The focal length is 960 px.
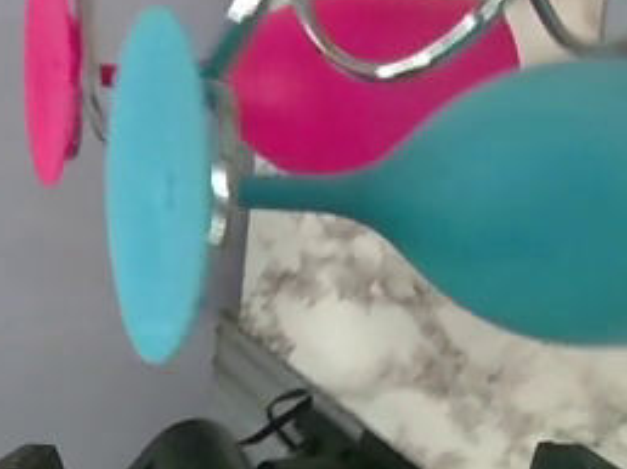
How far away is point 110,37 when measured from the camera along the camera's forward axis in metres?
0.785

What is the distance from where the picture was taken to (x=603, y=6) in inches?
16.57

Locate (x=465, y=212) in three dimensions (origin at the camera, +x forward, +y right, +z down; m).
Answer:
(0.219, 0.035, -0.005)

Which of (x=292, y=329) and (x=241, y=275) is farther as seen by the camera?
(x=241, y=275)

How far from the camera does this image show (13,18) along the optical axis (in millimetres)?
754

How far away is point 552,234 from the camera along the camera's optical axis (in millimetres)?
218

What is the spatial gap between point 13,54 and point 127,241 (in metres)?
0.578

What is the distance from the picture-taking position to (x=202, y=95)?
0.604 feet

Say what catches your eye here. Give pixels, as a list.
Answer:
- pink glass [365, 47]
- blue glass [603, 202]

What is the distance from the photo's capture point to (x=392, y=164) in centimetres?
22.7

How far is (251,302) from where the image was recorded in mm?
809

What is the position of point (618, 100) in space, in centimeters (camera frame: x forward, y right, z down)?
(22.7, 7.2, -3.1)

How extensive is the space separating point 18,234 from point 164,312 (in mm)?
618

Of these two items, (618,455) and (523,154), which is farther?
(618,455)

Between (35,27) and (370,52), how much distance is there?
115 mm

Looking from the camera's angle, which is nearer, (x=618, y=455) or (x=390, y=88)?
(x=390, y=88)

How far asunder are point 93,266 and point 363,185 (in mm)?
623

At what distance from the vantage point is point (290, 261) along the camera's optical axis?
0.737 metres
